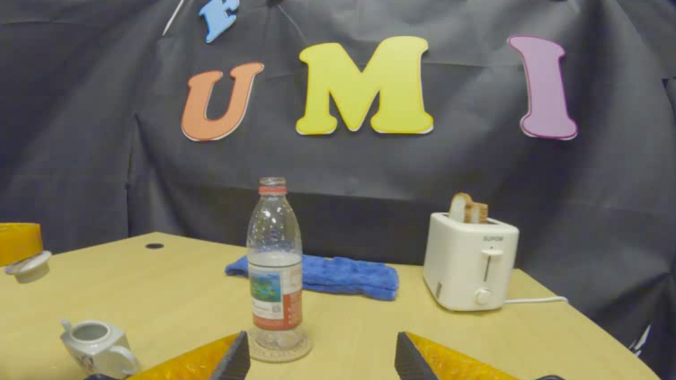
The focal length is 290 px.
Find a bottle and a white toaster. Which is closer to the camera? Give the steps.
Bottle: pixel (272, 234), depth ≈ 31.7 cm
White toaster: pixel (468, 263), depth ≈ 42.4 cm
Depths: 31.7 < 42.4
Closer: bottle
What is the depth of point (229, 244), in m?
0.897
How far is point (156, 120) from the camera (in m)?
1.022
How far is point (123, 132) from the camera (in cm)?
104.7
